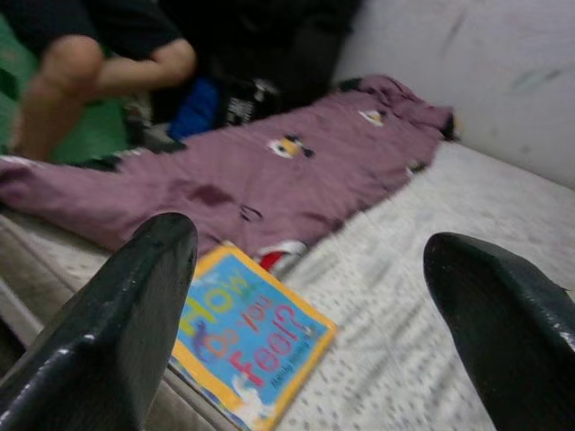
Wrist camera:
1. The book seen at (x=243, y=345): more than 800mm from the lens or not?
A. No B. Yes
A.
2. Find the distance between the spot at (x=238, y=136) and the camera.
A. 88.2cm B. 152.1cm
A.
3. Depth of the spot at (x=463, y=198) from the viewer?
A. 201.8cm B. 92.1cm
B.
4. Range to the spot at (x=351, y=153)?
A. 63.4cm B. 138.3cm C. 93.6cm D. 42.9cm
C.
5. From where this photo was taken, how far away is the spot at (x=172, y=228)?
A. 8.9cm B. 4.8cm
A.
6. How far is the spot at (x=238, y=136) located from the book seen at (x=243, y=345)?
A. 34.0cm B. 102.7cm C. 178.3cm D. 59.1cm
D.
